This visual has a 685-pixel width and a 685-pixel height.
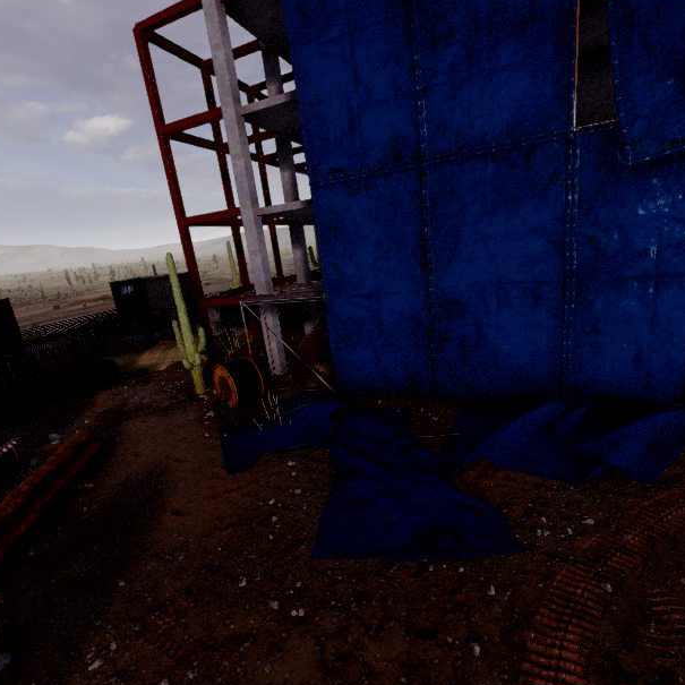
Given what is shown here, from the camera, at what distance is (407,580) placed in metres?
6.52

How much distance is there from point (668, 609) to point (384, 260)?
1038 centimetres

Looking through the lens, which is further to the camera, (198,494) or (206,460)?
(206,460)

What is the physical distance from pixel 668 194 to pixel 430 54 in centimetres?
746

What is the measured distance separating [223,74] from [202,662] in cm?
1814

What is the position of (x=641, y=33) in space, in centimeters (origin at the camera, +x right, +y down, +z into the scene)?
(706, -730, 829)

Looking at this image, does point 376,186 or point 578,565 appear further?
point 376,186

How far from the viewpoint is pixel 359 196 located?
12124 millimetres

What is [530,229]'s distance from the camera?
34.7ft

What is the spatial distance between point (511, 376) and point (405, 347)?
143 inches

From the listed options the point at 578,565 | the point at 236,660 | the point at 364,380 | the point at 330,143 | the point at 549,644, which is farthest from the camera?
the point at 364,380

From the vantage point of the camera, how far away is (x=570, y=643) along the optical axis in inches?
204

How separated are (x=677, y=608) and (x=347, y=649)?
16.5 ft

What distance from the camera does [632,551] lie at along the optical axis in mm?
6418

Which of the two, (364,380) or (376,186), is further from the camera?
(364,380)

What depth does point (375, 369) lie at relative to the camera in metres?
13.8

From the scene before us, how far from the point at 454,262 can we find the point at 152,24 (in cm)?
1615

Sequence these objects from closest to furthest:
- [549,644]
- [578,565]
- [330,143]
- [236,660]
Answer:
[549,644] < [236,660] < [578,565] < [330,143]

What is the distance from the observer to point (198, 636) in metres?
6.09

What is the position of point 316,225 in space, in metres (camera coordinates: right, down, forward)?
(-0.93, -4.22, 13.00)

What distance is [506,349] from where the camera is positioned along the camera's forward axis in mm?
11834

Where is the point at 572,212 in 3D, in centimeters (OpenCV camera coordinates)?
(651, -369, 1008)

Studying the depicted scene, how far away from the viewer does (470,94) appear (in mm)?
10134
